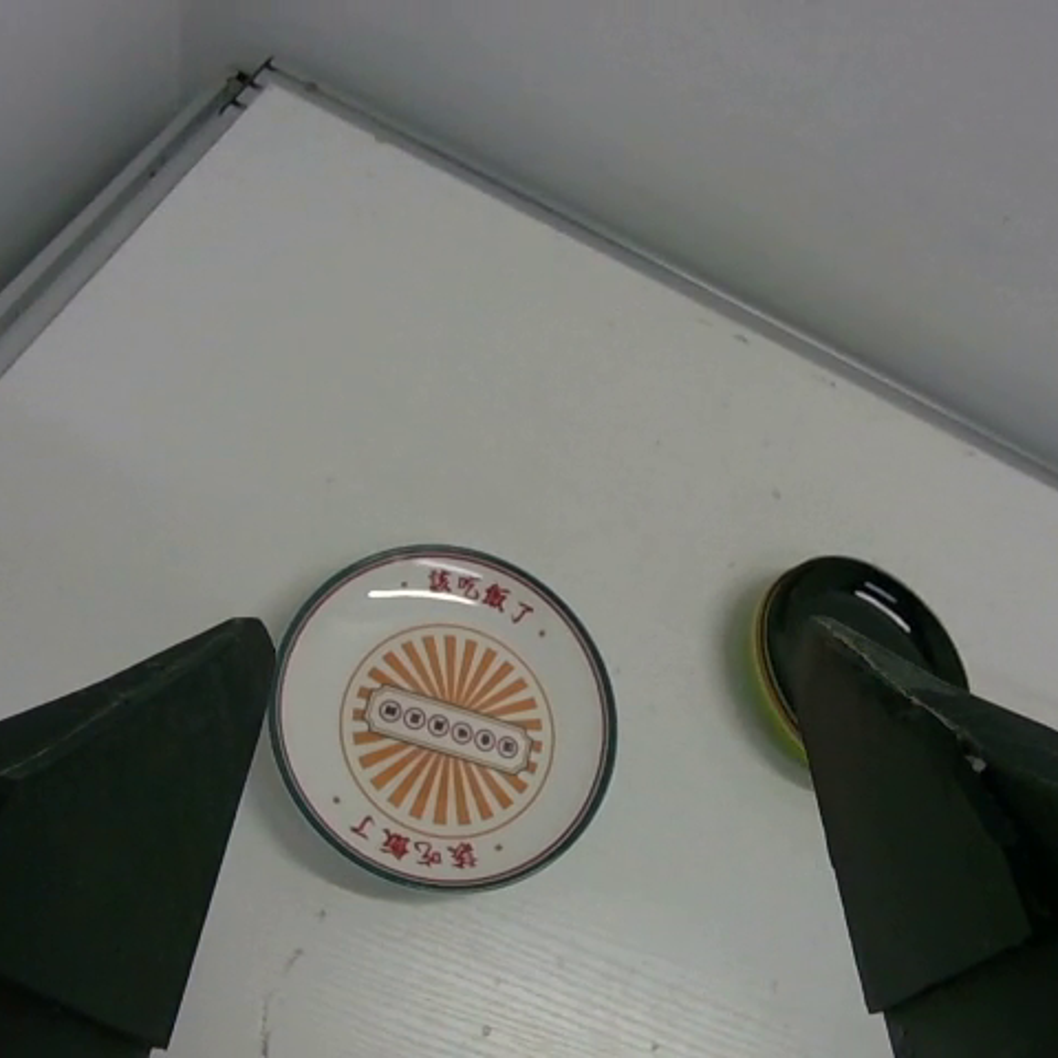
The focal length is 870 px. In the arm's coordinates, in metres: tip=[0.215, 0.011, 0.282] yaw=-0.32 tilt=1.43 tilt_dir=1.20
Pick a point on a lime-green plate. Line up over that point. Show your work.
Lime-green plate: pixel (768, 675)
Spot straight below the gripper: (314, 892)
Error right in the image: about 0.242 m
Error up in the image: about 0.130 m
Image right, in the arm's axes = (cos(yaw), sin(yaw)) = (cos(-0.32), sin(-0.32)) = (0.949, -0.315)
Image up, in the arm's axes = (-sin(yaw), cos(yaw)) = (0.315, 0.949)
Move = error right * image right + error up * image up = 0.242 * (0.949, -0.315) + 0.130 * (0.315, 0.949) = (0.271, 0.047) m
New position = tip + move = (0.215, 0.011) + (0.271, 0.047) = (0.486, 0.058) m
Distance to move = sqrt(0.271^2 + 0.047^2) = 0.275 m
Lined up before the move (within 0.02 m)? 0.275 >= 0.02, so no
